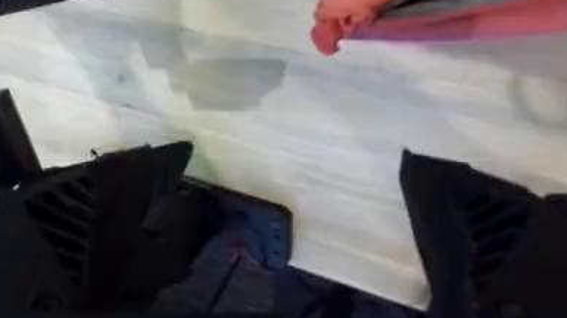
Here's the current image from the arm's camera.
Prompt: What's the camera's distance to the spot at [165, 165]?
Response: ~296 mm

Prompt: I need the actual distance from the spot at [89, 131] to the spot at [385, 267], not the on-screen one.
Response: ~309 mm

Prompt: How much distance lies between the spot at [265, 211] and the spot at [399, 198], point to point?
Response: ~120 mm

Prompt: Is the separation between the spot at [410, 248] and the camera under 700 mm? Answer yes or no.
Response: yes

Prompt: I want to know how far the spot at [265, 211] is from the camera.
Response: ~478 mm

